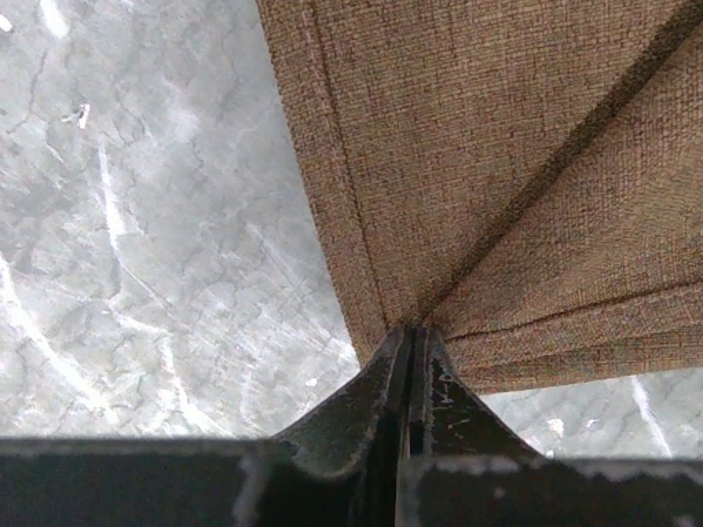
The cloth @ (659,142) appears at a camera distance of 11.7 centimetres.
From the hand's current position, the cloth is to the right.
